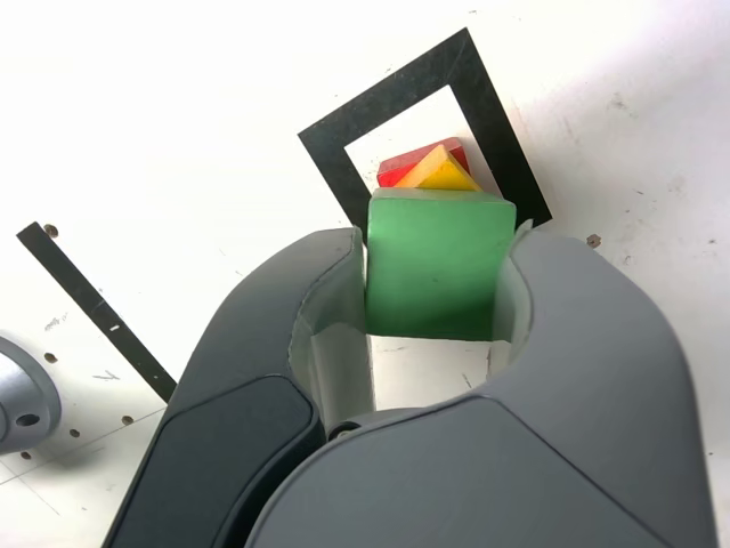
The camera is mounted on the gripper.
Operator: Please report the distance between the lens and the point at (24, 506).
Robot: around 15.2 in
Operator: Next: the point at (24, 451) or the point at (455, 417), which is closer to the camera?
Robot: the point at (455, 417)
Operator: In the actual world, the point at (427, 31) is how far from the point at (538, 65)?
Robot: around 2.2 in
Operator: which is deeper the point at (127, 79) or the point at (64, 392)
Robot: the point at (64, 392)
Operator: Find the real distance, not the image one, between the point at (64, 392) and the point at (24, 506).
Robot: around 5.8 in
Operator: What is the distance between the camera and the point at (427, 31)?
Robot: around 8.2 in
Operator: Range to the point at (538, 65)?
Robot: around 8.2 in
